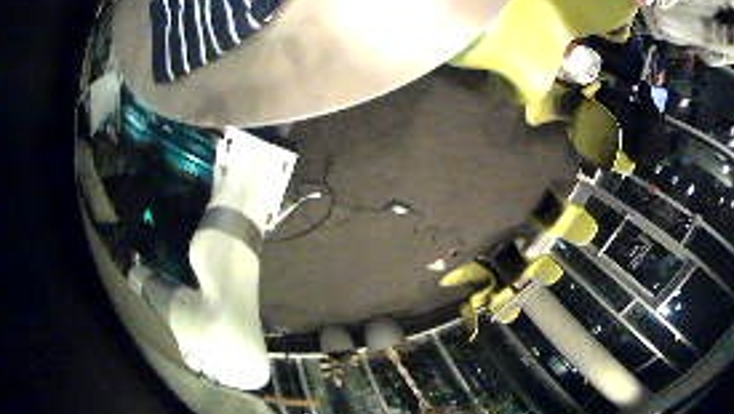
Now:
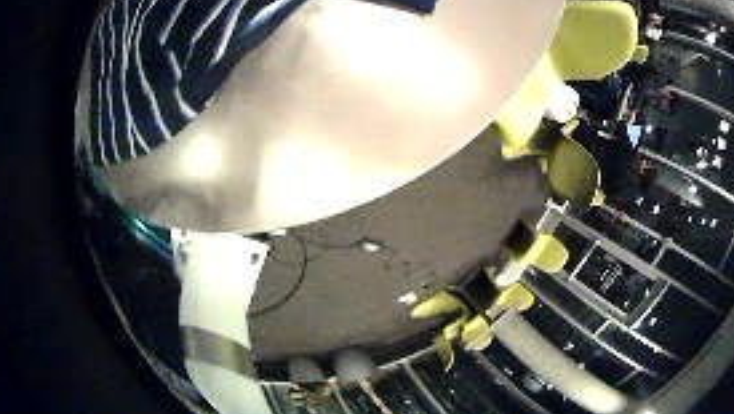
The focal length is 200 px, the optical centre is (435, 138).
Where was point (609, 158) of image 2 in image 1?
[632, 119]
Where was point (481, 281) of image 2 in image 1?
[511, 253]
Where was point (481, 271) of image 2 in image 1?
[511, 242]
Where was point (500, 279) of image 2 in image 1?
[529, 251]
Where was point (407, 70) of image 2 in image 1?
[389, 4]
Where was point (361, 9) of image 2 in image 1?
out of view
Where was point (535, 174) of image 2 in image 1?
[565, 146]
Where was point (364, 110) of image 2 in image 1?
[363, 30]
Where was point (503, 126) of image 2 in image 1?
[517, 85]
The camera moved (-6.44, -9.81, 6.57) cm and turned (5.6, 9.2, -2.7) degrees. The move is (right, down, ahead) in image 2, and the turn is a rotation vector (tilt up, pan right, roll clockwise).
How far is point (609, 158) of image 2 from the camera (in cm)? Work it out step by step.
Same point in image 1: (632, 119)
Lens distortion: too large to triangulate
Estimated depth ≈ 101.0 cm
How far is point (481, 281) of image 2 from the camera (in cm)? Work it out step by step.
Same point in image 1: (511, 253)
Lens distortion: too large to triangulate
Estimated depth ≈ 238.2 cm
